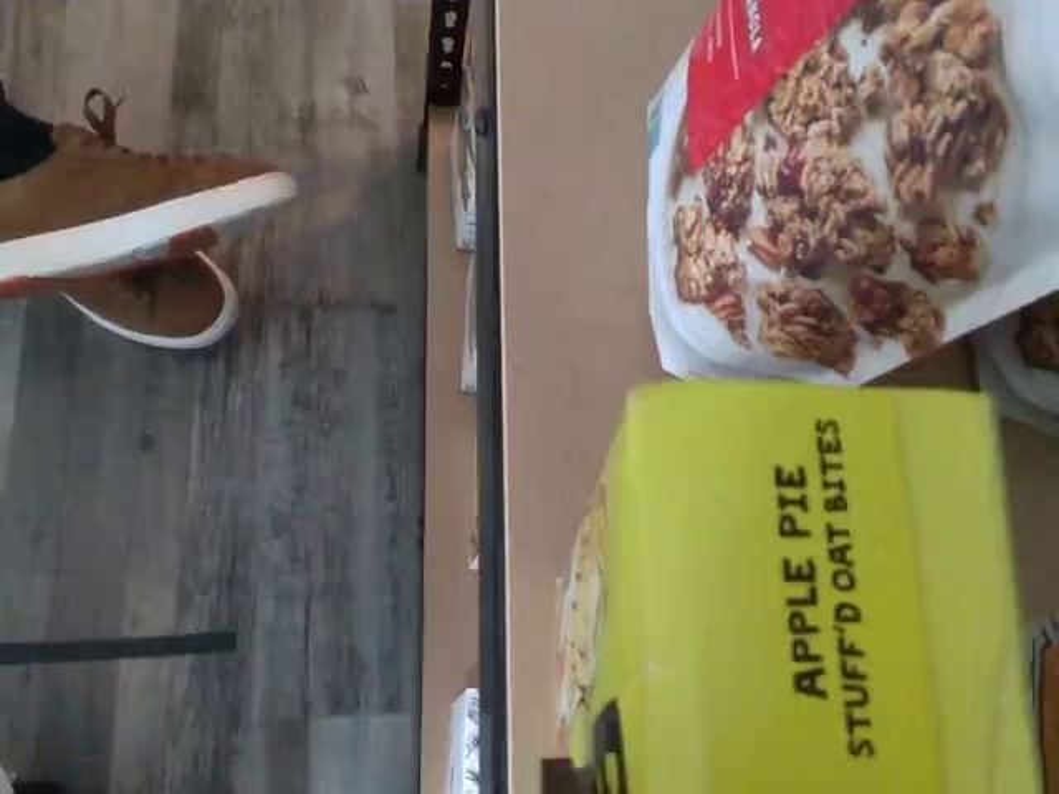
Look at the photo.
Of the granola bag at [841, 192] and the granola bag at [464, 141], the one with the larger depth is the granola bag at [464, 141].
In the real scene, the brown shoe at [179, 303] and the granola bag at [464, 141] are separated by 327 millimetres, point to point.
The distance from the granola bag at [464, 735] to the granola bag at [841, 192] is 595 millimetres.
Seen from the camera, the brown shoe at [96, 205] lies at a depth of 881 millimetres.
